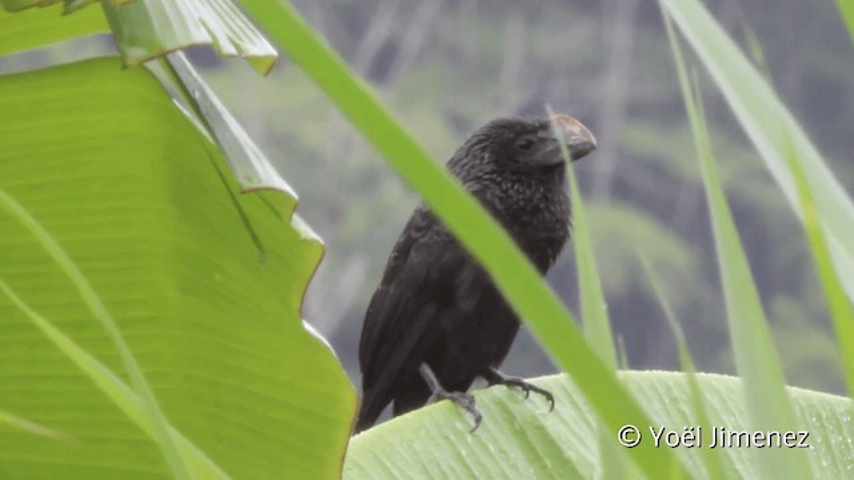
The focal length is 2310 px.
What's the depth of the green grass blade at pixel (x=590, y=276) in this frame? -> around 0.945m
